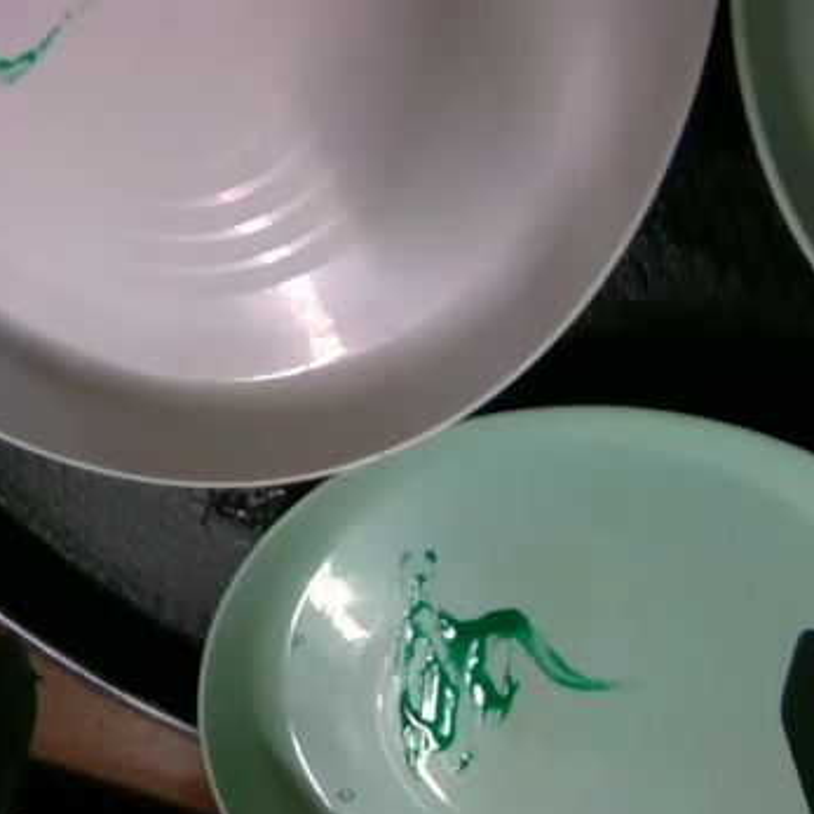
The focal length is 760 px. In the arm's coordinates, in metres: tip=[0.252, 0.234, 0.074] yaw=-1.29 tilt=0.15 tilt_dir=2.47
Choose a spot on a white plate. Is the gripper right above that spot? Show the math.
White plate: pixel (242, 214)
Where the gripper would land: (440, 432)
Gap right in the picture ≈ -0.042 m
Gap up in the picture ≈ 0.037 m
Picture right, in the arm's axes = (cos(yaw), sin(yaw)) = (cos(-1.29), sin(-1.29)) = (0.277, -0.961)
Picture up, in the arm's axes = (-sin(yaw), cos(yaw)) = (0.961, 0.277)
Move = gap right × picture right + gap up × picture up = -0.042 × (0.277, -0.961) + 0.037 × (0.961, 0.277) = (0.024, 0.051) m
Goal = tip + move = (0.252, 0.234) + (0.024, 0.051) = (0.276, 0.285) m
Distance to move = √(0.024² + 0.051²) = 0.056 m
Lined up (within 0.02 m)? 0.056 ≥ 0.02, so no
